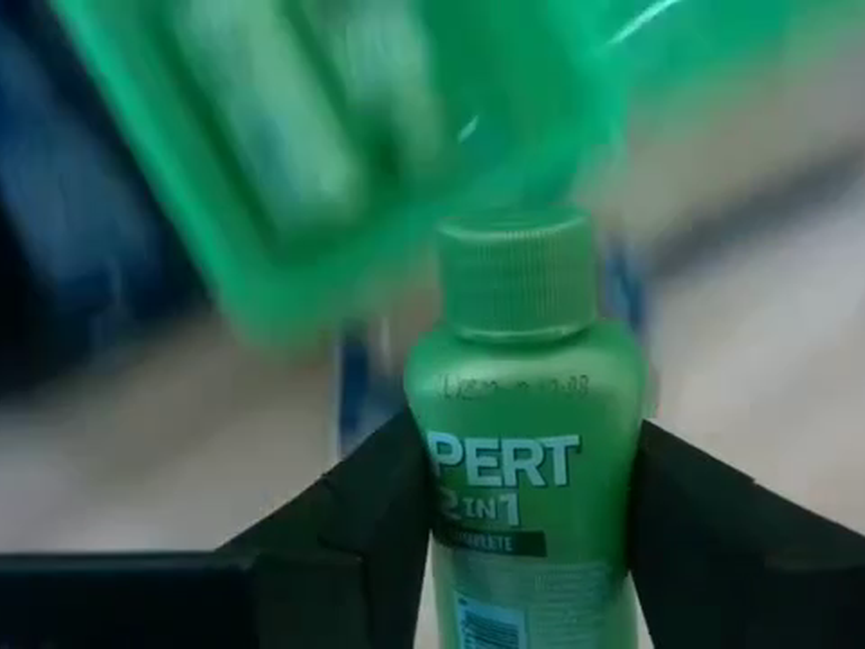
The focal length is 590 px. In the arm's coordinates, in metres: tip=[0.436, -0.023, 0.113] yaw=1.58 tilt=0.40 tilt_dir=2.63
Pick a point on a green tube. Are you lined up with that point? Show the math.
Green tube: pixel (519, 453)
Where the gripper would land: (520, 431)
Offset right in the picture: about -0.008 m
Offset up in the picture: about 0.002 m
Picture right, in the arm's axes = (cos(yaw), sin(yaw)) = (cos(1.58), sin(1.58)) = (-0.009, 1.000)
Picture up, in the arm's axes = (-sin(yaw), cos(yaw)) = (-1.000, -0.009)
Move = offset right * picture right + offset up * picture up = -0.008 * (-0.009, 1.000) + 0.002 * (-1.000, -0.009) = (-0.002, -0.008) m
Goal = tip + move = (0.436, -0.023) + (-0.002, -0.008) = (0.434, -0.031) m
Distance to move = sqrt((-0.002)^2 + (-0.008)^2) = 0.008 m
Lined up (within 0.02 m)? 0.008 < 0.02, so yes
